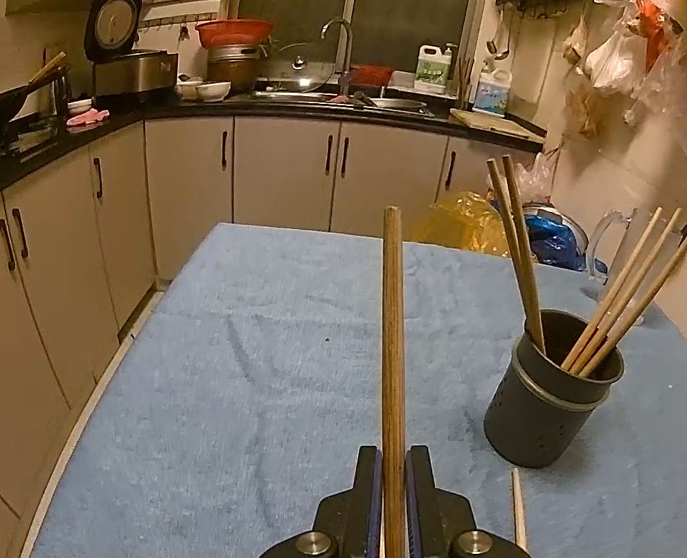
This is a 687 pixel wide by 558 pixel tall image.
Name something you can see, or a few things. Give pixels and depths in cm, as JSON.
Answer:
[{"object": "dark holder", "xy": [549, 403], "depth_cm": 25.1}, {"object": "blue towel-covered table", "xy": [203, 385], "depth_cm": 33.1}]

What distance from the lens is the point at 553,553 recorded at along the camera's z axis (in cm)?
21.7

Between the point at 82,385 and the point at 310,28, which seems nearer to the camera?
the point at 82,385

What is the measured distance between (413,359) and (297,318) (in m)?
0.124

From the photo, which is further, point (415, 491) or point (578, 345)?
point (578, 345)

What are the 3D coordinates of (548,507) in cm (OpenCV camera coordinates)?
(14.8, 16.3, 25.1)

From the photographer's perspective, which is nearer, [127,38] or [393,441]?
[393,441]

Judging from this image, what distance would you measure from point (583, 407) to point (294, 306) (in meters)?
0.296

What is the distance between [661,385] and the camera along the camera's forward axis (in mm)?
385

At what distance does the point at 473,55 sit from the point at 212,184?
122.1 cm

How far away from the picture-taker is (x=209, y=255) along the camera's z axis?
20.73 inches

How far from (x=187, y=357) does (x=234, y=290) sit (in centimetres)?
11.8

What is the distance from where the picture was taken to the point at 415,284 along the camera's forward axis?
1.671ft

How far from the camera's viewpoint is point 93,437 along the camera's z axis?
27.0 cm

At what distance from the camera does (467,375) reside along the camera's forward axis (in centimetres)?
37.5

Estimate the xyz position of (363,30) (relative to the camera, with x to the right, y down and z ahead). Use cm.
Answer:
(5.8, -117.5, 175.4)

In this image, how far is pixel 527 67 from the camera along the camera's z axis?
1.469 m

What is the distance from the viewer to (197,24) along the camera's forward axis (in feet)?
5.377
